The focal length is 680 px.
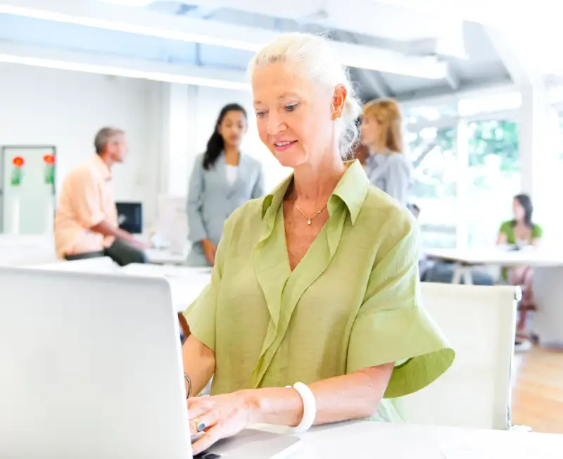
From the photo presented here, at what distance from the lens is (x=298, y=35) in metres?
1.31

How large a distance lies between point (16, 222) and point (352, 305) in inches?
258

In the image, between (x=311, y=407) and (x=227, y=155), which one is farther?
(x=227, y=155)

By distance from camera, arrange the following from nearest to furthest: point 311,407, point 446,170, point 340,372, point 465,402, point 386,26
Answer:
1. point 311,407
2. point 340,372
3. point 465,402
4. point 386,26
5. point 446,170

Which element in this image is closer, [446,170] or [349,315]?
[349,315]

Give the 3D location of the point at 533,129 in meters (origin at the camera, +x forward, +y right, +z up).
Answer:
(7.29, 2.72, 1.08)

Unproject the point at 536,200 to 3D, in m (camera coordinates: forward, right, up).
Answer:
(7.33, 2.77, 0.32)

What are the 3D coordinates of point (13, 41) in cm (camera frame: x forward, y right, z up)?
(736, -292, 205)

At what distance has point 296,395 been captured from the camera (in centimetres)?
107

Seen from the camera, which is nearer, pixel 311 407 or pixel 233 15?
pixel 311 407

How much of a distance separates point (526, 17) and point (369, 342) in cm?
458

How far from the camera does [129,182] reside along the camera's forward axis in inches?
342

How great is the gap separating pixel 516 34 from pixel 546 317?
2.96 metres

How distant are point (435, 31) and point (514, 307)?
6.21m

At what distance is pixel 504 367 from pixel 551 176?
649 centimetres

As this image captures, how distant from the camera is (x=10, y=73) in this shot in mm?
7207

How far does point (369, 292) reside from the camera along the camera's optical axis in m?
1.22

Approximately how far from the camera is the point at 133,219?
6523 mm

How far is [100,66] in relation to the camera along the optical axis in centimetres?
688

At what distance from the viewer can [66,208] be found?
14.3 feet

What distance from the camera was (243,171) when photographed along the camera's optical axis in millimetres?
3688

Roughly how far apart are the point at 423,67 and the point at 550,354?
134 inches

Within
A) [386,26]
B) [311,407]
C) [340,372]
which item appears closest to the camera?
[311,407]
